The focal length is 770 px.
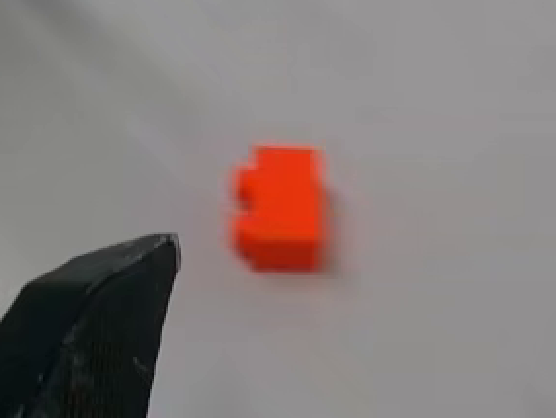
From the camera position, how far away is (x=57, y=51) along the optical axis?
0.850 ft

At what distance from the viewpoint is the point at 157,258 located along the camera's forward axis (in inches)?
3.85

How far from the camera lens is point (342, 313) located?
204 millimetres

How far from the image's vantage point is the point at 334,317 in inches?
7.97

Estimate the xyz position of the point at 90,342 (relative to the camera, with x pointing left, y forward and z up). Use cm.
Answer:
(1.7, 7.5, -1.3)

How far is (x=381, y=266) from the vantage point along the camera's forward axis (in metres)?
0.21

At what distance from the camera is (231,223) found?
0.22 metres

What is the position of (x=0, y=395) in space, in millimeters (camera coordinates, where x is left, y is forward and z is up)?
(22, 66, -15)

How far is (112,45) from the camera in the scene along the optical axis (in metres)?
0.26

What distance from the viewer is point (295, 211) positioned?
0.20m

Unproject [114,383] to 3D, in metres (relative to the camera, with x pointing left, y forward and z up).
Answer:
(0.016, 0.081, -0.018)

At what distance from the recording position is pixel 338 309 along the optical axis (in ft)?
0.67
